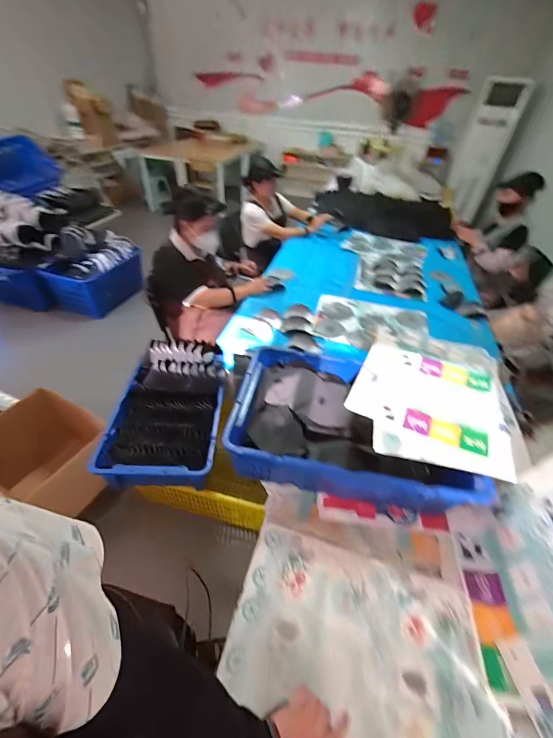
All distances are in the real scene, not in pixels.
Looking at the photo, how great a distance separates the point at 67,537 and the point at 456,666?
777 millimetres

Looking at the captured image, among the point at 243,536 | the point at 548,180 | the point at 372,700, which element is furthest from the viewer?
the point at 548,180

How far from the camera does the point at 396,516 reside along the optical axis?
85.1 cm

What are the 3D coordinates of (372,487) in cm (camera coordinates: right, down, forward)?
(24.8, 30.6, 81.0)

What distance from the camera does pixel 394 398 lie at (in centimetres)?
94.1

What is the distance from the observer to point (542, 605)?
0.614 metres

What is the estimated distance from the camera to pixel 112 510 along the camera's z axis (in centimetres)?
153.4

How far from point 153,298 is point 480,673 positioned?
189.7 cm

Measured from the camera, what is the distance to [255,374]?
1015 mm

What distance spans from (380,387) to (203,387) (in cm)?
78.0

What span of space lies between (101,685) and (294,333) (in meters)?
1.265

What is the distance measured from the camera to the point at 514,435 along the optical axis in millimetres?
871

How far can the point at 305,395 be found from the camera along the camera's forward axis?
3.189ft

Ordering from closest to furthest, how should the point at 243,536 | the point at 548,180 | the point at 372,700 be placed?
the point at 372,700 → the point at 243,536 → the point at 548,180

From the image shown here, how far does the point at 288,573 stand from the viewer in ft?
2.384

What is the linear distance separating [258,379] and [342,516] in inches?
18.29

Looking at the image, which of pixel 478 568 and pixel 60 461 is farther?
pixel 60 461

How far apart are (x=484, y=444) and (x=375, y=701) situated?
0.603 m

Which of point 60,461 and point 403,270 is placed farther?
point 403,270

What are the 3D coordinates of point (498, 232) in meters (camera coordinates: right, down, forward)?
(1.550, -0.955, 2.225)

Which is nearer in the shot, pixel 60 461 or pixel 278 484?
pixel 278 484

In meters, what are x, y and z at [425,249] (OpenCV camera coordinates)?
(1.117, -0.895, 2.377)

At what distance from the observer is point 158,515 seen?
5.227ft
